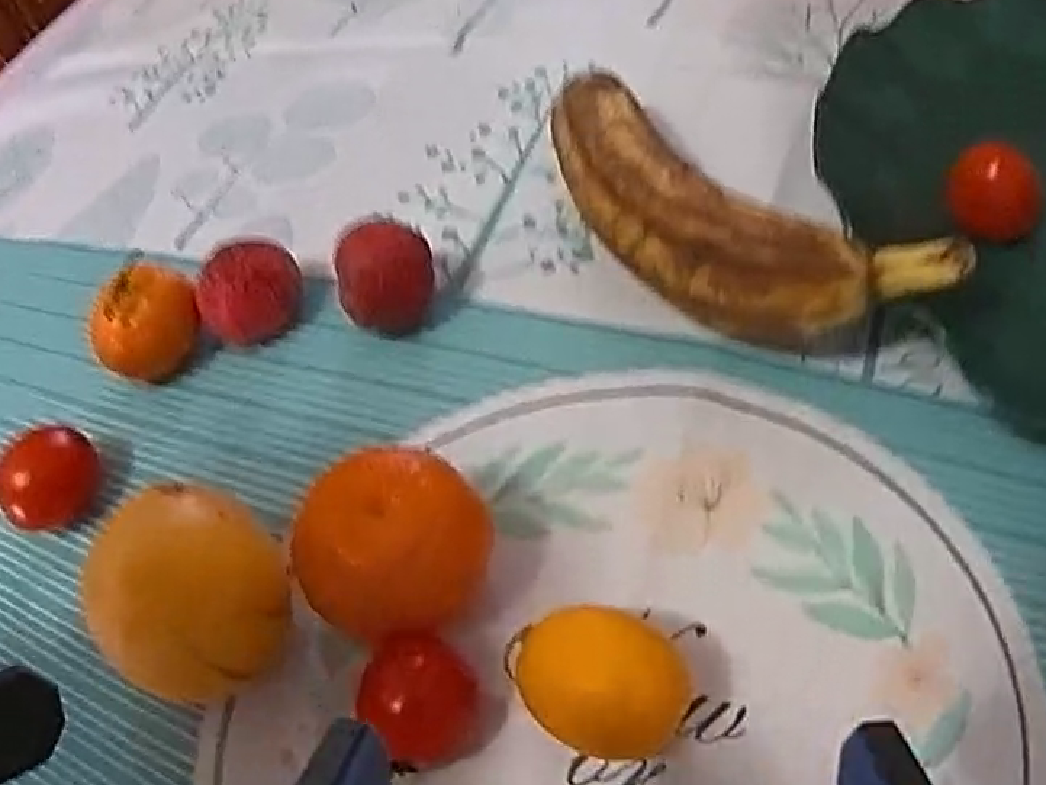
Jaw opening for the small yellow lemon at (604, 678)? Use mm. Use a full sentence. To grasp the small yellow lemon at (604, 678), the gripper must open about 39 mm.
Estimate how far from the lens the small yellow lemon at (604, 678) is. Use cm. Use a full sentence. Along the camera's viewing axis, the small yellow lemon at (604, 678) is 17.5 cm out.
